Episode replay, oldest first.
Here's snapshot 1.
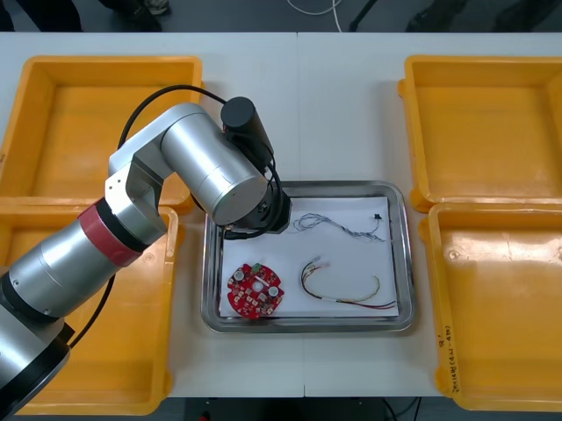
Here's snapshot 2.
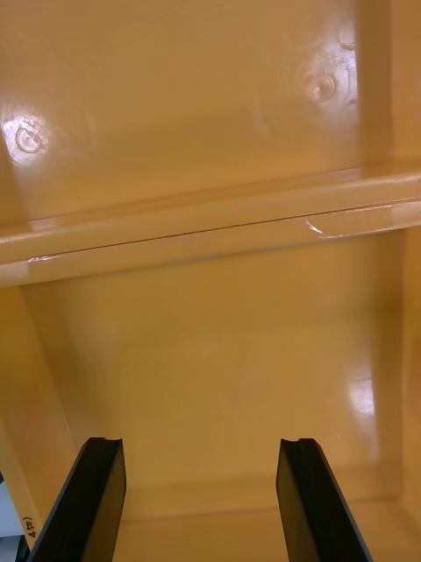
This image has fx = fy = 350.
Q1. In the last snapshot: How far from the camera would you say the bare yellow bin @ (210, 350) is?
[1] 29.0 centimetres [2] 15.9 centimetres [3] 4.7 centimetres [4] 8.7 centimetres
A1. 1

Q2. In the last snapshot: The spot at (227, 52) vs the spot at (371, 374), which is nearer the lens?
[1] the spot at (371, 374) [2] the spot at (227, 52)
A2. 2

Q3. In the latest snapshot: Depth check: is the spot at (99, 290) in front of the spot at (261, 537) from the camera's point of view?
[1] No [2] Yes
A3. 2

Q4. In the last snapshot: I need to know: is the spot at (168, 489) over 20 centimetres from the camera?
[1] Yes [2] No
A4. 1

